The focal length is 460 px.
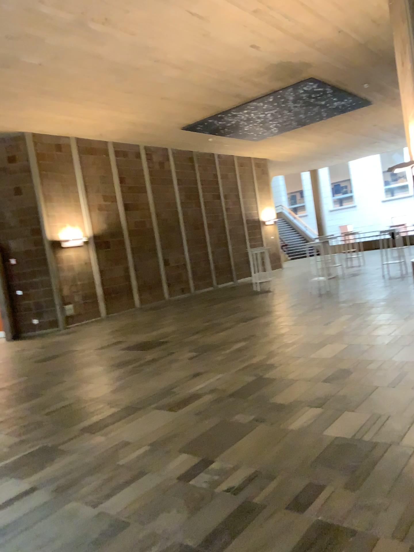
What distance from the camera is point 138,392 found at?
15.9 feet

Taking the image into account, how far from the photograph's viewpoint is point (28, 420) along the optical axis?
179 inches

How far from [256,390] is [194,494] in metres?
1.77

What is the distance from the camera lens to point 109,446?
3.63 meters

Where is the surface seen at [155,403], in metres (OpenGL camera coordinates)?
(-0.51, -1.26, -4.47)

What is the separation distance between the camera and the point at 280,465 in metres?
2.91

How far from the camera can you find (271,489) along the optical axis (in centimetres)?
264

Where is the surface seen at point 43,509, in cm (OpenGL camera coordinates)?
(-102, -145, -283)

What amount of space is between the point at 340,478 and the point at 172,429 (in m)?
1.56

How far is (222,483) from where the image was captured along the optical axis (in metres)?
2.81

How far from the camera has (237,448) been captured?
10.7ft

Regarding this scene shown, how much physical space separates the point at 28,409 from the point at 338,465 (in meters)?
3.39

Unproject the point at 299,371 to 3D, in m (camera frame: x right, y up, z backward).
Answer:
(0.96, -1.01, -4.78)

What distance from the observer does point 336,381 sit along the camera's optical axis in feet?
14.1

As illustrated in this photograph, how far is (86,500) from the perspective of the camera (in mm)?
2844
